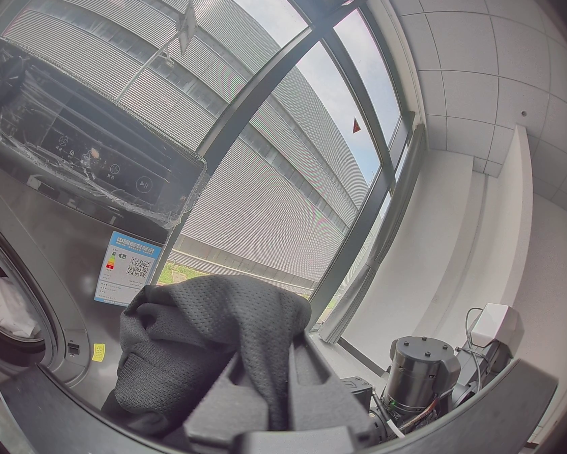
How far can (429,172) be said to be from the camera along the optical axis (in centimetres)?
193.1

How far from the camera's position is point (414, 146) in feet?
5.741

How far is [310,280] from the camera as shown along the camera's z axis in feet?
4.683

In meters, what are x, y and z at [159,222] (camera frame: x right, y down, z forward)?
(-0.147, -0.006, 0.180)

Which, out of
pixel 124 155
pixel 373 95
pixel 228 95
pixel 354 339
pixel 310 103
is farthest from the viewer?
pixel 354 339

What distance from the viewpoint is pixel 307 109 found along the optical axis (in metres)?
0.905

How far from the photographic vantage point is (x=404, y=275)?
173.5cm

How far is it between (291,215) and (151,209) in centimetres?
92.3

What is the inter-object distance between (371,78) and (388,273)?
202.2cm

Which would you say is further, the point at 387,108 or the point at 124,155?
the point at 387,108

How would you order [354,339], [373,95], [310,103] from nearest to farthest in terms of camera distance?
[310,103]
[373,95]
[354,339]

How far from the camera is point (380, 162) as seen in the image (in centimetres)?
168.2

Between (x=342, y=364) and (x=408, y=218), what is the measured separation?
1799 mm

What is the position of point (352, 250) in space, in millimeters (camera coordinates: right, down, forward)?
(655, 228, 1610)

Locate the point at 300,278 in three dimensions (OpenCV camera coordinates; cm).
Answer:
(13.2, 39.5, 132.4)

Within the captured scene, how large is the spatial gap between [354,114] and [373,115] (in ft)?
0.785

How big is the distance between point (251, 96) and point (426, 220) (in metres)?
2.246

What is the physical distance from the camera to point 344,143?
1212 millimetres

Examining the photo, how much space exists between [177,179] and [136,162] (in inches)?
1.98

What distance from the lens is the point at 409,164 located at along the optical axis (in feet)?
5.625

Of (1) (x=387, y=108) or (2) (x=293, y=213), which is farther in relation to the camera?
(1) (x=387, y=108)

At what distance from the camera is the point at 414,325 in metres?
1.477

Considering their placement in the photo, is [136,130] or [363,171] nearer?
[136,130]
